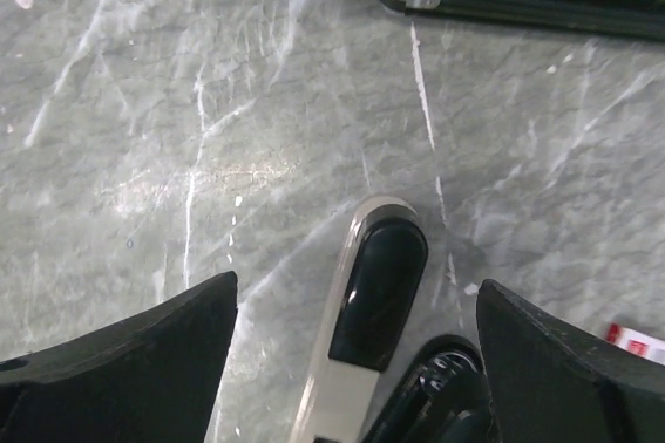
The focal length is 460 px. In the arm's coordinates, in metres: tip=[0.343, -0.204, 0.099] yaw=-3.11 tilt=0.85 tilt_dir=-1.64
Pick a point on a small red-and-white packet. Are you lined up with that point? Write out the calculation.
Small red-and-white packet: pixel (663, 352)
Where the gripper would land if lowered vertically: (350, 274)
Offset right in the image ≈ 0.170 m
Offset up in the image ≈ -0.048 m
Image right, in the arm's axes = (cos(yaw), sin(yaw)) = (cos(-3.11), sin(-3.11)) = (-1.000, -0.032)
Image up, in the arm's axes = (-sin(yaw), cos(yaw)) = (0.032, -1.000)
Move = offset right × image right + offset up × image up = 0.170 × (-1.000, -0.032) + (-0.048) × (0.032, -1.000) = (-0.172, 0.043) m
Goal = tip + move = (0.343, -0.204) + (-0.172, 0.043) = (0.171, -0.161) m
Length of the move = √((-0.172)² + 0.043²) = 0.177 m
Lined up (within 0.02 m)? 0.177 ≥ 0.02, so no
